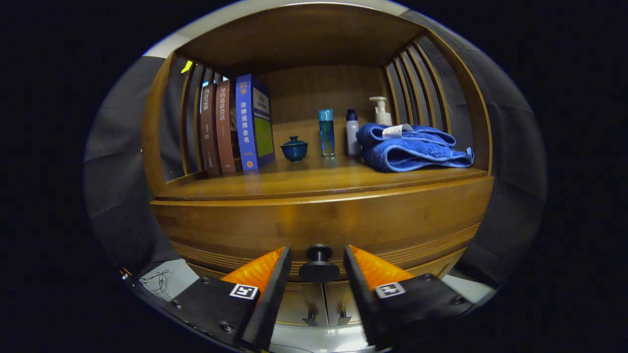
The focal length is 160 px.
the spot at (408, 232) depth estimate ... 0.145 m
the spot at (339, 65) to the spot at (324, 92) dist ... 0.142 m
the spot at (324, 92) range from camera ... 0.426 m
